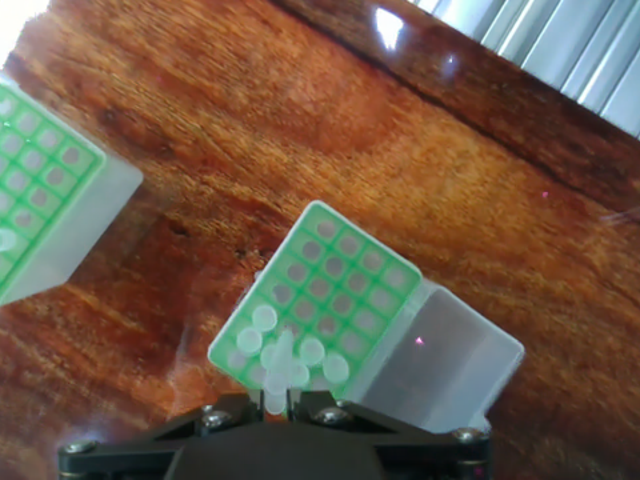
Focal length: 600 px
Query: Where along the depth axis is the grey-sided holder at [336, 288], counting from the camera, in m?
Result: Around 0.383 m.
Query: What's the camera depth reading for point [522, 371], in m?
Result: Around 0.523 m.
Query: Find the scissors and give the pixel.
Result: I'd need a view that shows the scissors, and this one doesn't.
